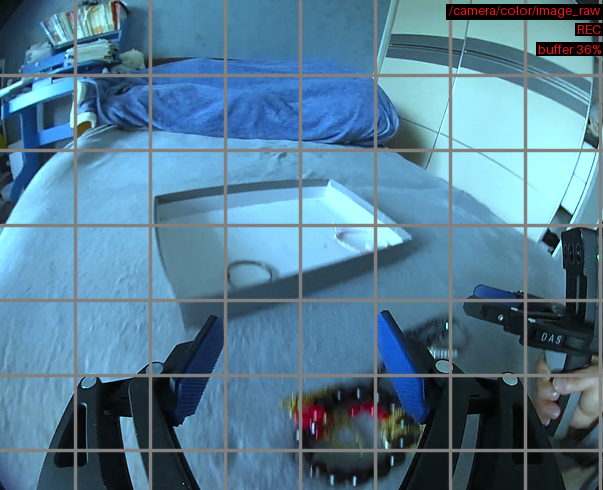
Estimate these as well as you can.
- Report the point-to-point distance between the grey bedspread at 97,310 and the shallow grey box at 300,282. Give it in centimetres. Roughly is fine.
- 20 centimeters.
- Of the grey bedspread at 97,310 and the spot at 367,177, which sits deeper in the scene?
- The spot at 367,177.
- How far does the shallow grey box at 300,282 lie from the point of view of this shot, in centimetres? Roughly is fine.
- 22 centimeters.
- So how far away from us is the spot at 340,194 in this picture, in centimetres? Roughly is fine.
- 42 centimeters.
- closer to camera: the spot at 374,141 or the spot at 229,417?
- The spot at 229,417.
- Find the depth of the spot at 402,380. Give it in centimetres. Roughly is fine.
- 7 centimeters.
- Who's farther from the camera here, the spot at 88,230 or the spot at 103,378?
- The spot at 88,230.
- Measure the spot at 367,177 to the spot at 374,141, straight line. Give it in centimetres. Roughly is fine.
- 51 centimeters.
